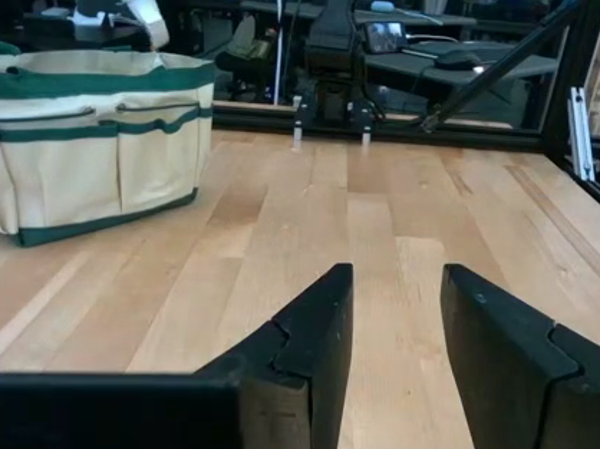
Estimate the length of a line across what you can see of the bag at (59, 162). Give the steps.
Physical size ≈ 16.6 cm
Opposite edges: (55, 51), (63, 238)
Apparent size = sqrt((63 - 55)^2 + (238 - 51)^2) = 187 px
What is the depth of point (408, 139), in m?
0.768
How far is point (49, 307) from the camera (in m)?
0.333
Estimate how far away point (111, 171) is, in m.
0.415
